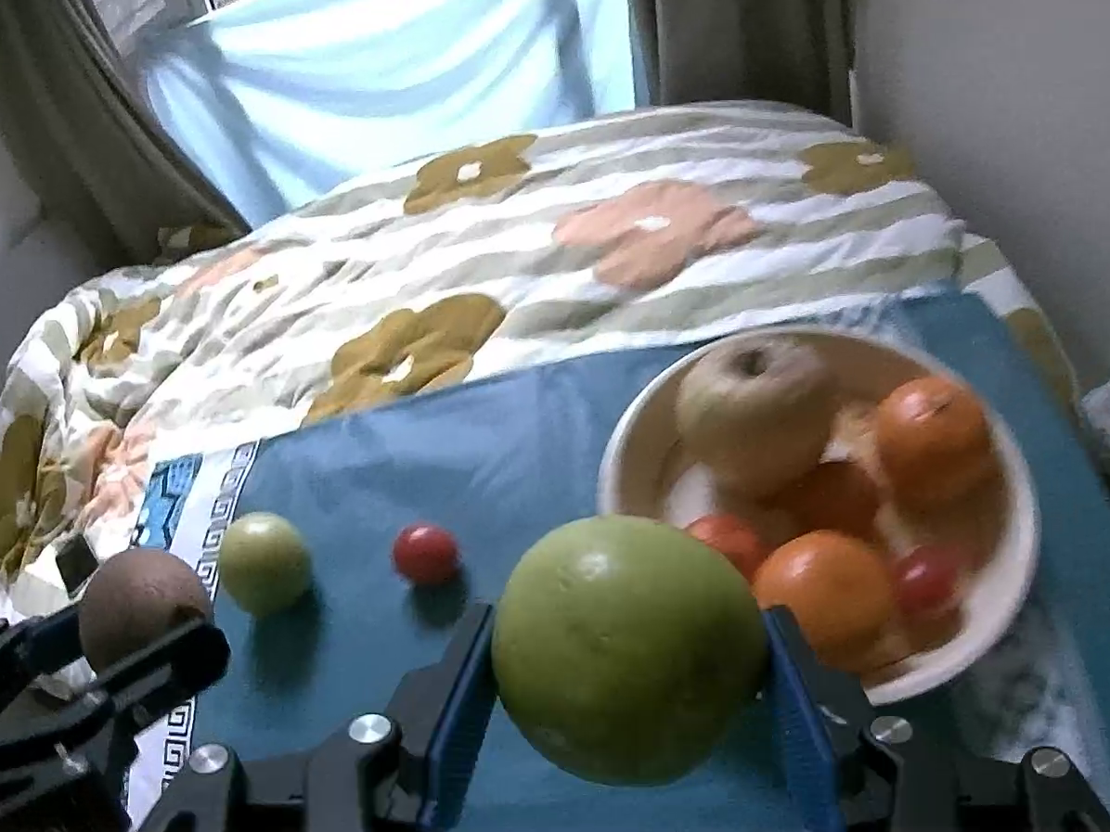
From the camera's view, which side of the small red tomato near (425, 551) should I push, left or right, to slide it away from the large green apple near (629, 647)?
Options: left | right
right
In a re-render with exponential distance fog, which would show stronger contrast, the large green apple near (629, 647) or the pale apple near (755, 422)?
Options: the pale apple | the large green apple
the large green apple
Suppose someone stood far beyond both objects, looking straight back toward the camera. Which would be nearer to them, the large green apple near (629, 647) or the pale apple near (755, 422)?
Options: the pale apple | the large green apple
the pale apple
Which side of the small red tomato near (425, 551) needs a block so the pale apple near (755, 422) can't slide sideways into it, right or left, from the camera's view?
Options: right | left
right
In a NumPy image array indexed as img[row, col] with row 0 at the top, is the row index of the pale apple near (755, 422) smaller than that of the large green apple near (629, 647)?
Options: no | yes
yes
